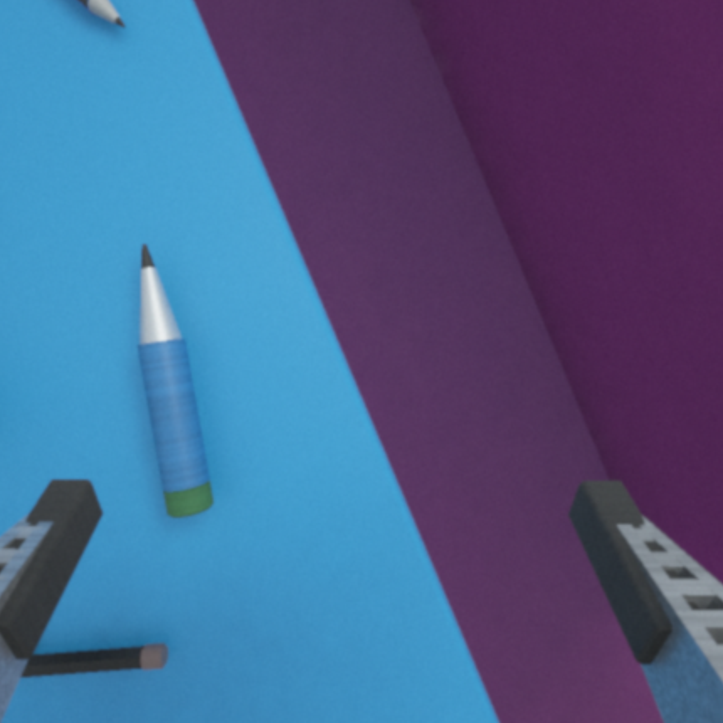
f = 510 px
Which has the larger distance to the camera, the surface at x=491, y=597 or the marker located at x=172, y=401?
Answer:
the surface at x=491, y=597
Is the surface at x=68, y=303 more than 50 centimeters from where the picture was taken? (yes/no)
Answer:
no
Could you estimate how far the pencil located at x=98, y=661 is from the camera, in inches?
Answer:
8.1 inches
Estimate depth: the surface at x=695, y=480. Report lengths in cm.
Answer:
68.9 centimeters
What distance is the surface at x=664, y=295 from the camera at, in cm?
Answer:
58.4 centimeters
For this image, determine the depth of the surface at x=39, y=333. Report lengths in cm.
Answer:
20.9 centimeters
